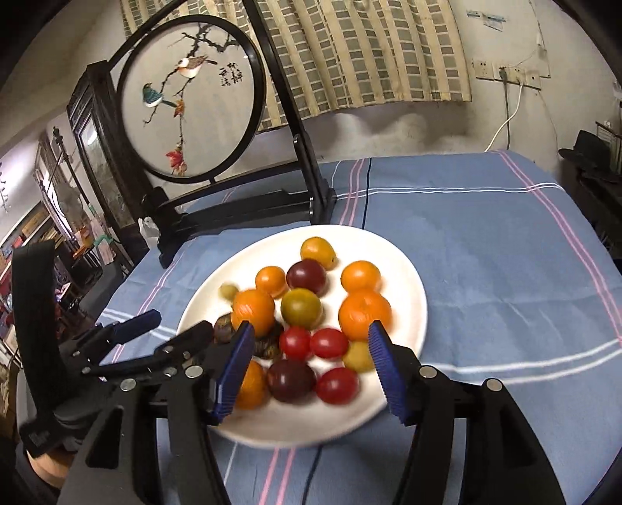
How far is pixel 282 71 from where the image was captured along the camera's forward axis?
0.737 ft

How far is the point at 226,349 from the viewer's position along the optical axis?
8.9 cm

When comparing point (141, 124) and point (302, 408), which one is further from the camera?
point (141, 124)

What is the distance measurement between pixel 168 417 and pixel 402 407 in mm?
73

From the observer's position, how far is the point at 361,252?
0.266 metres

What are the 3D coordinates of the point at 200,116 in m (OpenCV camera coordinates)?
(-0.169, -0.224, 0.283)

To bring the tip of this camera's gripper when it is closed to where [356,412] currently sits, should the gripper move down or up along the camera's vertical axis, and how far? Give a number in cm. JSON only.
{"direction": "down", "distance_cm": 6.3}

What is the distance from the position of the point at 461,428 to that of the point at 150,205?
1.893 feet

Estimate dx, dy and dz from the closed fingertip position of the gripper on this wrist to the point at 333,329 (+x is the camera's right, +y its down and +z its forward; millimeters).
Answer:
(15, 15, 55)

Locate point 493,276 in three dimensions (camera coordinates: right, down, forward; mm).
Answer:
(192, 13, 201)

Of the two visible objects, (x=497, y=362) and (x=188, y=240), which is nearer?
(x=497, y=362)

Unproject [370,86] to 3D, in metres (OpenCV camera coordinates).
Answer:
(0.202, -0.620, 0.648)

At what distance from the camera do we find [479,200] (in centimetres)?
29.6

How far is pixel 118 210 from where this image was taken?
1.267 metres

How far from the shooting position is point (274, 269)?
0.854 feet

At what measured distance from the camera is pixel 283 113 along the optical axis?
0.737 m

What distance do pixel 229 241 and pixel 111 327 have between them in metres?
0.276

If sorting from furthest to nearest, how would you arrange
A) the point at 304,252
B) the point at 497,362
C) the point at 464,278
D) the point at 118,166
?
the point at 118,166
the point at 304,252
the point at 464,278
the point at 497,362

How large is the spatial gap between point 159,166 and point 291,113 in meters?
0.267

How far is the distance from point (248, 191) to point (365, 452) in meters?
0.561

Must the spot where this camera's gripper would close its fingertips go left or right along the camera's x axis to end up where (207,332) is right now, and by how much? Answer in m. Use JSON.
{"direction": "left", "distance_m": 0.078}

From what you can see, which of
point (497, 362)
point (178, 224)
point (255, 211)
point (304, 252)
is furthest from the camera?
point (178, 224)

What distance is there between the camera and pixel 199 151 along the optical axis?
32.4 cm

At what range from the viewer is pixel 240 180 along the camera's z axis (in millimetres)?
347

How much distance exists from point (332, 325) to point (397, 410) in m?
0.154

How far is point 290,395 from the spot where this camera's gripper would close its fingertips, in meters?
0.065

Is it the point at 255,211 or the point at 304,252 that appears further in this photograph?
the point at 255,211
